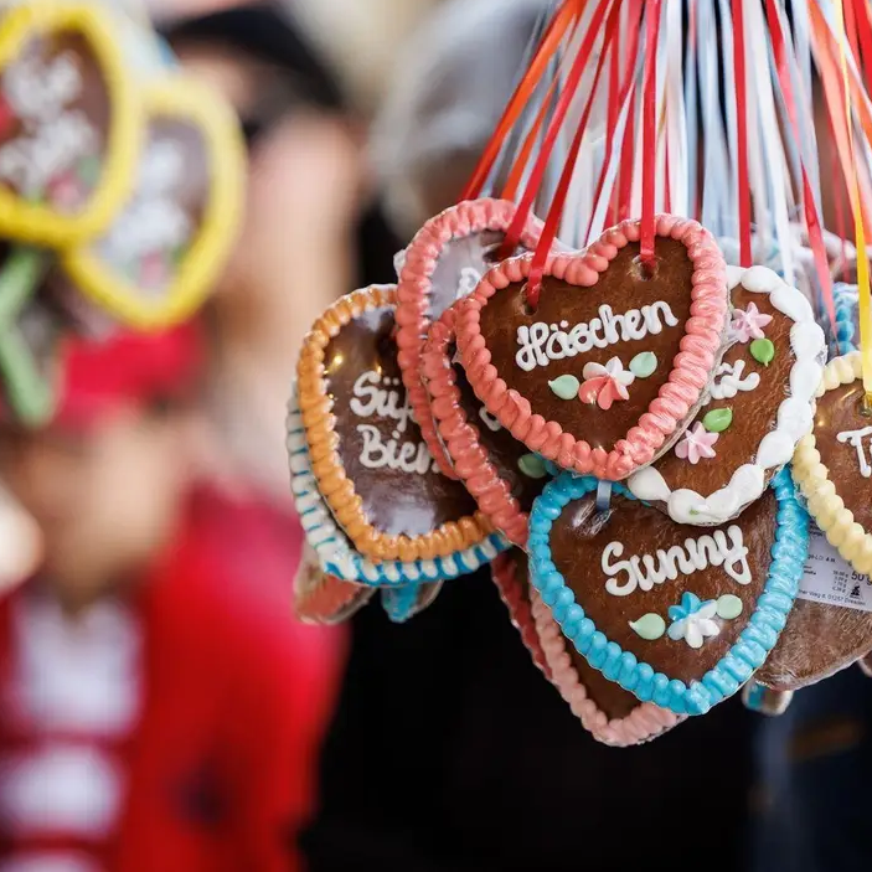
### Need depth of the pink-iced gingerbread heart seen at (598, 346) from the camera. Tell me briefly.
Close to 109.6 centimeters.

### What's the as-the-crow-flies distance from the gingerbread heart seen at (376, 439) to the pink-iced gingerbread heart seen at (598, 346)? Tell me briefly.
Roughly 11.9 centimeters in a straight line.

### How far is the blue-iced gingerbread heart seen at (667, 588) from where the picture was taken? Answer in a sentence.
That's 109.5 centimeters.

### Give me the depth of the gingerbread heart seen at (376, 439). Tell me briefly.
About 116.0 centimeters from the camera.

